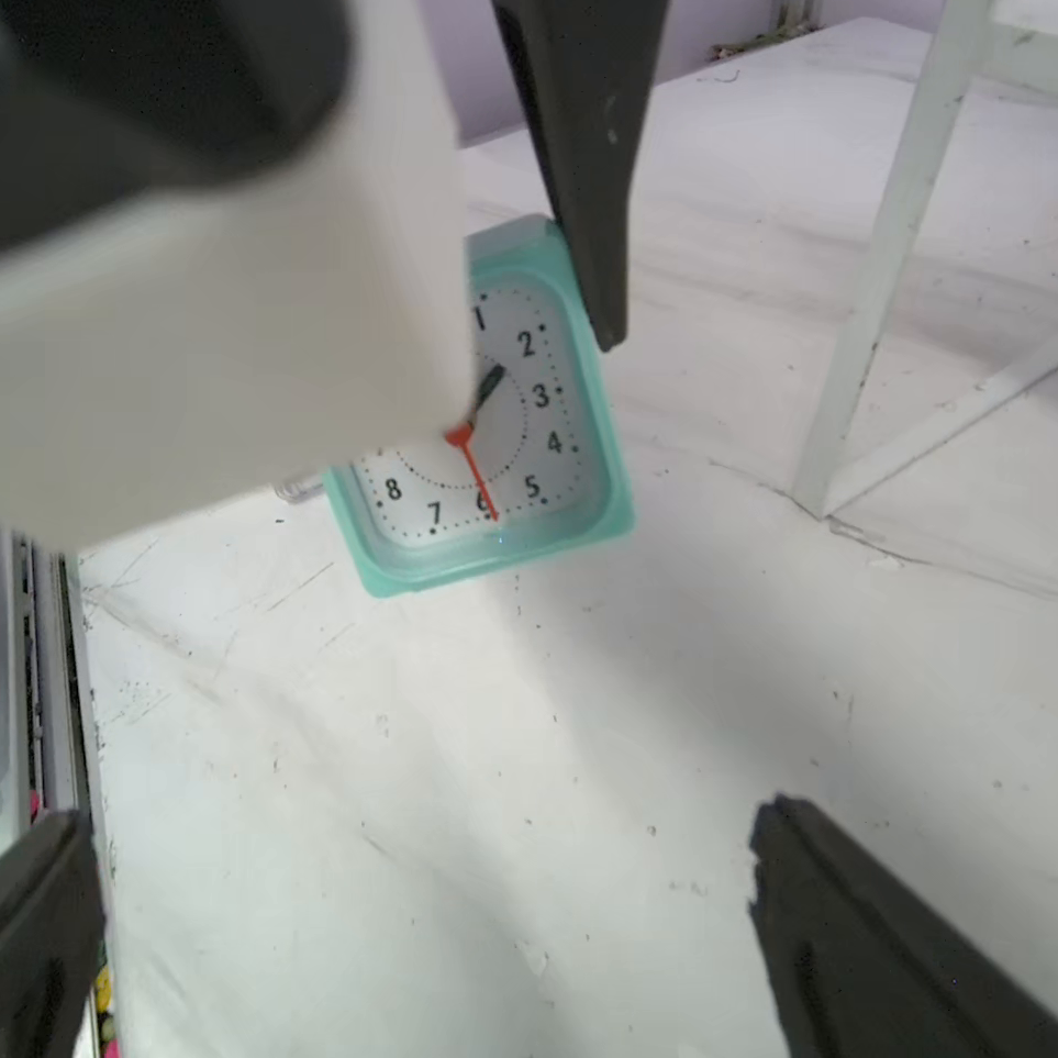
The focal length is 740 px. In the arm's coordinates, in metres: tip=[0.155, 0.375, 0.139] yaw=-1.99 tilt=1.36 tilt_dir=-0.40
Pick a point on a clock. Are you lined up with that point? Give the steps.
Clock: pixel (471, 500)
Where the gripper would land, going straight down: below the image
Gap right in the image ≈ 0.009 m
Gap up in the image ≈ 0.071 m
Image right, in the arm's axes = (cos(yaw), sin(yaw)) = (cos(-1.99), sin(-1.99)) = (-0.407, -0.913)
Image up, in the arm's axes = (-sin(yaw), cos(yaw)) = (0.913, -0.407)
Move = gap right * image right + gap up * image up = 0.009 * (-0.407, -0.913) + 0.071 * (0.913, -0.407) = (0.061, -0.037) m
New position = tip + move = (0.155, 0.375) + (0.061, -0.037) = (0.216, 0.338) m
Length of the move = sqrt(0.061^2 + (-0.037)^2) = 0.071 m
Lined up (within 0.02 m)? 0.071 >= 0.02, so no
